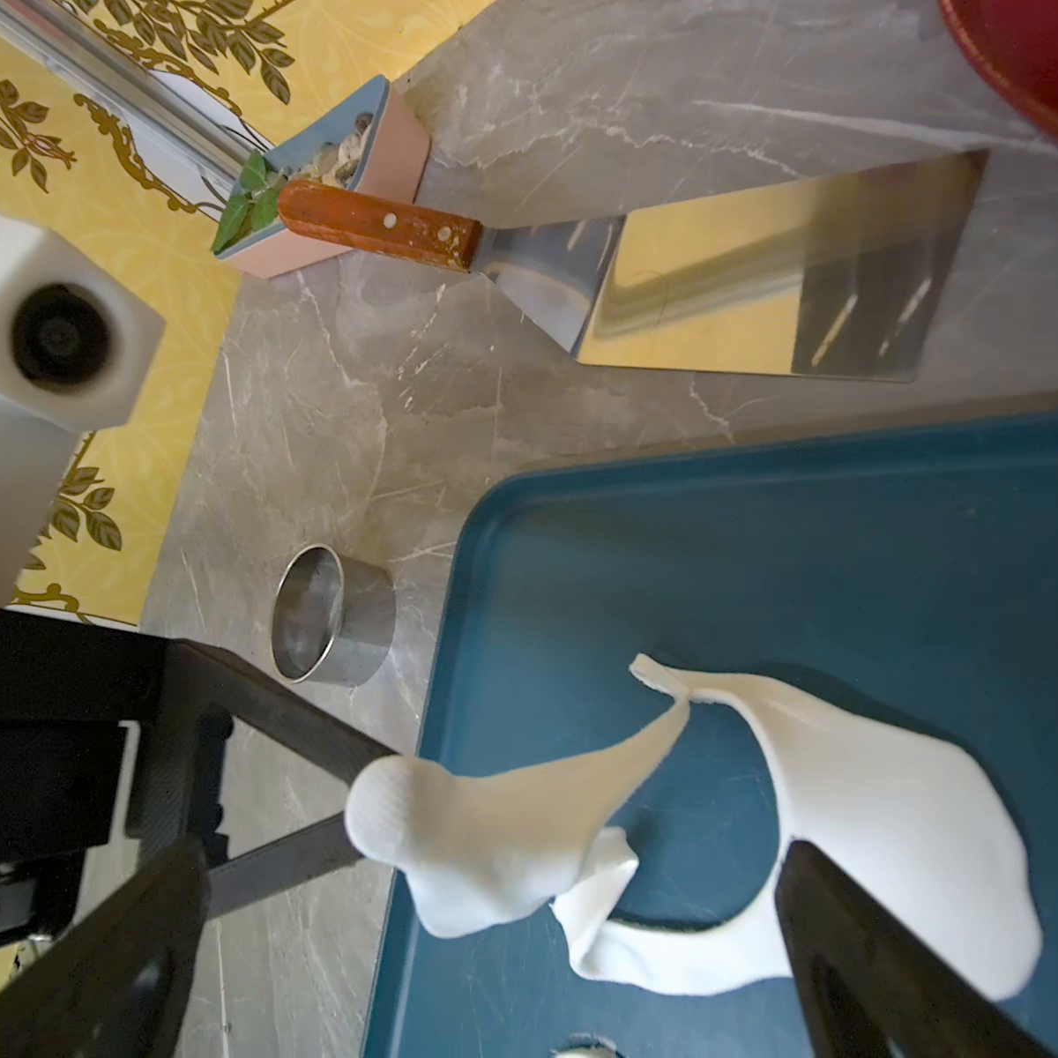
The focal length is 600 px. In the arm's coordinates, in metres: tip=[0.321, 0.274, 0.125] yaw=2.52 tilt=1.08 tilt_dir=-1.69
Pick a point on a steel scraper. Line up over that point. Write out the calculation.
Steel scraper: pixel (763, 265)
Spot straight below the gripper: (750, 849)
Offset right in the picture ≈ 0.036 m
Offset up in the picture ≈ 0.186 m
Picture right, in the arm's axes = (cos(yaw), sin(yaw)) = (cos(2.52), sin(2.52)) = (-0.813, 0.582)
Picture up, in the arm's axes = (-sin(yaw), cos(yaw)) = (-0.582, -0.813)
Move = offset right * picture right + offset up * picture up = 0.036 * (-0.813, 0.582) + 0.186 * (-0.582, -0.813) = (-0.138, -0.130) m
New position = tip + move = (0.321, 0.274) + (-0.138, -0.130) = (0.183, 0.144) m
Length of the move = sqrt((-0.138)^2 + (-0.130)^2) = 0.190 m
Lined up already (within 0.02 m)? 0.190 >= 0.02, so no
